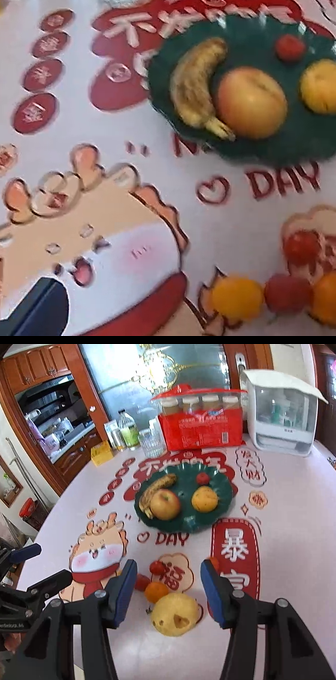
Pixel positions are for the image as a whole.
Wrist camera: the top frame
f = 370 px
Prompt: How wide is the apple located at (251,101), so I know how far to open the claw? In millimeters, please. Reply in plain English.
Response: The breadth of the apple located at (251,101) is about 68 mm.

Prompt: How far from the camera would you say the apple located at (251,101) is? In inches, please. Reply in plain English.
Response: The apple located at (251,101) is at a depth of 11.9 in.

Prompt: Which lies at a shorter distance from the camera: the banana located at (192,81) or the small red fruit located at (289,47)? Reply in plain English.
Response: Of the banana located at (192,81) and the small red fruit located at (289,47), the camera is closer to the banana.

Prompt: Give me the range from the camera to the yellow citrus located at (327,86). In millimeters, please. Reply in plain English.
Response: The yellow citrus located at (327,86) lies at roughly 333 mm from the camera.

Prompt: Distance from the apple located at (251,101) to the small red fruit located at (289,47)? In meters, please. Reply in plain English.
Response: A straight line from the small red fruit located at (289,47) to the apple located at (251,101) would be 0.139 m long.

